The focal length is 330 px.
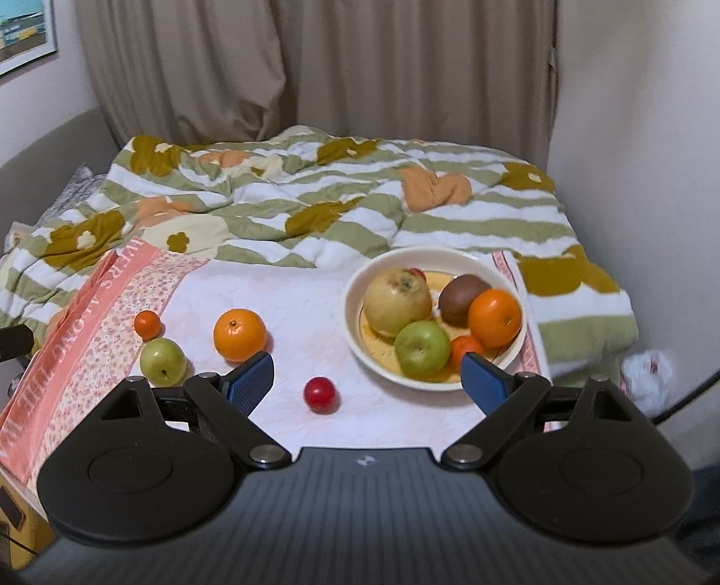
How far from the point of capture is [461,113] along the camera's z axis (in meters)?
1.283

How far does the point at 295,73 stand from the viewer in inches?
46.98

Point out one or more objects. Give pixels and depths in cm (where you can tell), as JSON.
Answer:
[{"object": "small orange", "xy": [466, 349]}, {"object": "white cloth", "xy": [315, 302], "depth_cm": 40.4}, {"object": "kiwi", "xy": [462, 293], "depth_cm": 34.9}, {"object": "big yellow apple", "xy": [396, 300], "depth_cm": 31.9}, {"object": "bowl", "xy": [360, 288]}]

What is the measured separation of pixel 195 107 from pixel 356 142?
2.460ft

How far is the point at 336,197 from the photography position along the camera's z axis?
932mm

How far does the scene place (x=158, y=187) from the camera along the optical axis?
97.0 centimetres

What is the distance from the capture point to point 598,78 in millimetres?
715

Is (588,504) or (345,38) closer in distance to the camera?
(588,504)

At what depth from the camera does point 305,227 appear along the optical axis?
2.702ft

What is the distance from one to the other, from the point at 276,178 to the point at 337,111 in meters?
0.510

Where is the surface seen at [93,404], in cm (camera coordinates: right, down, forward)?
(-33.0, 15.5, 28.6)

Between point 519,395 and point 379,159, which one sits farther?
point 379,159

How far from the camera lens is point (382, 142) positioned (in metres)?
1.206

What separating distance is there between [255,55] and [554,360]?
138.1 centimetres

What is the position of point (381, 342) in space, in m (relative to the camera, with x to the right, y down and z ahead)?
(0.018, 0.069, 0.349)

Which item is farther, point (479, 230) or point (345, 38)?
point (345, 38)

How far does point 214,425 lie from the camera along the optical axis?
2.59 inches

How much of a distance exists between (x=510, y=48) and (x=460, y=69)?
0.241 metres
